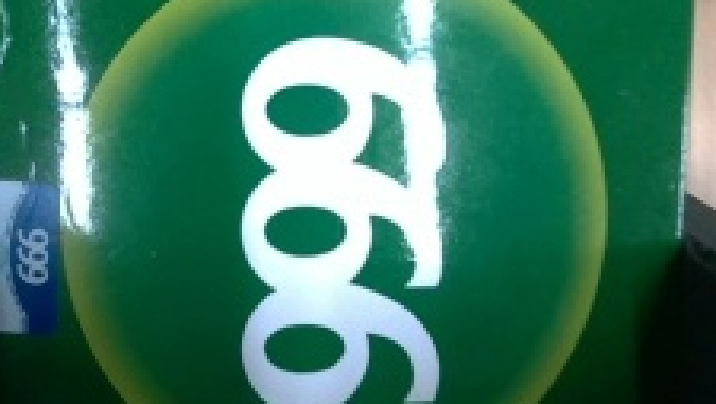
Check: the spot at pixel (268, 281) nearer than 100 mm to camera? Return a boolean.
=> true
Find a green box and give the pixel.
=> (322, 179)
